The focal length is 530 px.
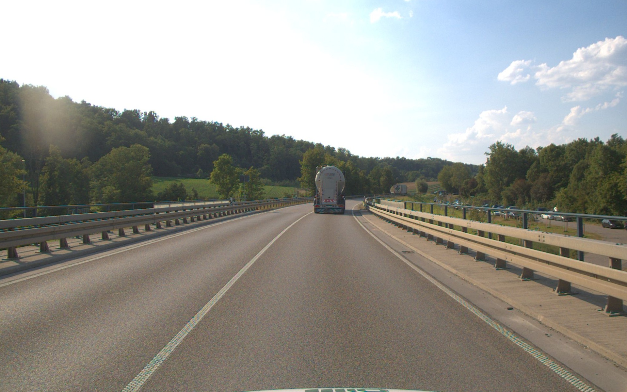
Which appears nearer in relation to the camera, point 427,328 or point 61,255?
point 427,328

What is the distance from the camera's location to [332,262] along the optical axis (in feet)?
40.2

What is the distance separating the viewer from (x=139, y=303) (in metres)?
7.33

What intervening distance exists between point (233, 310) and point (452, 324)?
9.29 ft

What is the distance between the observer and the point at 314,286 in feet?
29.8

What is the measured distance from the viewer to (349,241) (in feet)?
58.7

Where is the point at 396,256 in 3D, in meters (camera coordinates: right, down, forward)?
(2.02, 1.58, 13.72)

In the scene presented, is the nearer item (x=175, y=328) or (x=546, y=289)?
(x=175, y=328)

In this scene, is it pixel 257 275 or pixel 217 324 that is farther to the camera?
pixel 257 275

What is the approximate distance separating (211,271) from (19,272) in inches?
143

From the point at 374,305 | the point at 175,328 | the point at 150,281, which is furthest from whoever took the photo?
the point at 150,281

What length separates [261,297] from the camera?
26.3ft

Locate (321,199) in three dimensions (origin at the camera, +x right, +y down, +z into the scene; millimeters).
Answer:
(245, 512, 42855)

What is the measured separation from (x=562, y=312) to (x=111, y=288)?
22.1 ft

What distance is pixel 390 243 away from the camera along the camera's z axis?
57.0ft

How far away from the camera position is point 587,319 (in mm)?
6276

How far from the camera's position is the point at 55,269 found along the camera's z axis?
418 inches

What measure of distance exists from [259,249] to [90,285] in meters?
6.57

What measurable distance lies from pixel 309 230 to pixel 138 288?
589 inches

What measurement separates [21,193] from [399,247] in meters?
33.7

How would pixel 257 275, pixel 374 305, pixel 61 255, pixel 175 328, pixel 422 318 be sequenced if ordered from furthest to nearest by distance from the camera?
pixel 61 255 → pixel 257 275 → pixel 374 305 → pixel 422 318 → pixel 175 328

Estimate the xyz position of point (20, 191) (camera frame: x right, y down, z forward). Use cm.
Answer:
(-2226, -9, 3941)

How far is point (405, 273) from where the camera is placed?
10756 millimetres
